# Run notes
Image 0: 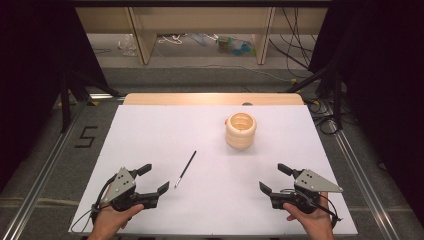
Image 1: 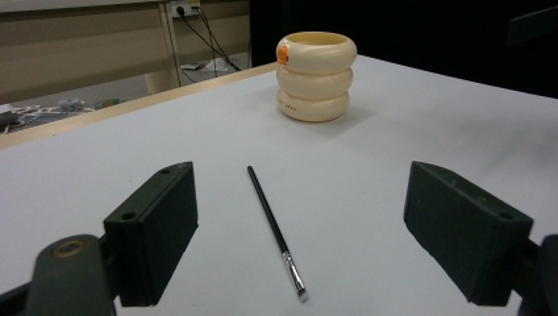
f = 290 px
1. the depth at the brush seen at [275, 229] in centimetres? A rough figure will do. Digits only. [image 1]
23
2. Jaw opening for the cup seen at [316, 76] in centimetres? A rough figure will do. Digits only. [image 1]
10
